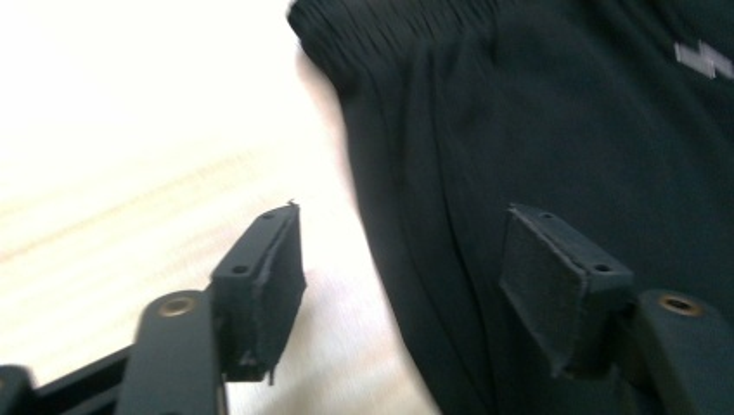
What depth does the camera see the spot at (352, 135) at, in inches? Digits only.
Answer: 5.8
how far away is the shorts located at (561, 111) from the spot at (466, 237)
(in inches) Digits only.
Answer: 3.5
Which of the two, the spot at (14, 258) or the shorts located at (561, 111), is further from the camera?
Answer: shorts located at (561, 111)
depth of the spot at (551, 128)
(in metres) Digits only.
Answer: 0.163
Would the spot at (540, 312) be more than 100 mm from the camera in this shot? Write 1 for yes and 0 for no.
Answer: 0
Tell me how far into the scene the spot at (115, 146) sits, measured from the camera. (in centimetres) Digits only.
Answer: 14.7
